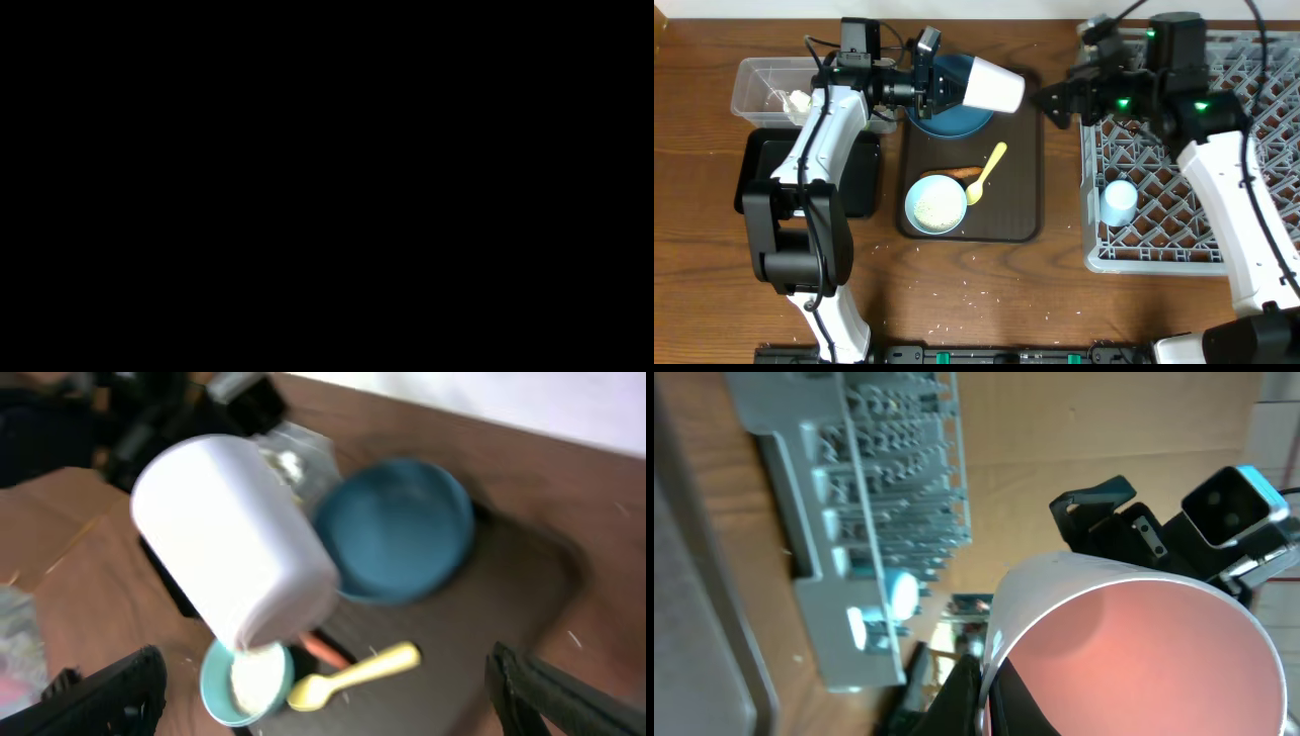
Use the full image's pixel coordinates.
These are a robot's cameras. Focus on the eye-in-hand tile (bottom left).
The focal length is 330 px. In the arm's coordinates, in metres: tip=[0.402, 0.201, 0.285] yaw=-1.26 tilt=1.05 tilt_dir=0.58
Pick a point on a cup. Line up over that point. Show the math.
Cup: pixel (237, 545)
Going straight down, the gripper lands at: (442, 733)
Offset right in the picture ~ -0.035 m
Offset up in the picture ~ 0.051 m
Picture right, in the arm's axes = (cos(yaw), sin(yaw)) = (cos(-1.26), sin(-1.26)) = (0.306, -0.952)
Picture up, in the arm's axes = (-sin(yaw), cos(yaw)) = (0.952, 0.306)
Move = offset right * picture right + offset up * picture up = -0.035 * (0.306, -0.952) + 0.051 * (0.952, 0.306) = (0.038, 0.049) m
New position = tip + move = (0.402, 0.201) + (0.038, 0.049) = (0.440, 0.250) m
Length of the move = sqrt(0.038**2 + 0.049**2) = 0.062 m
Lined up to begin with (within 0.02 m)? 0.062 >= 0.02, so no
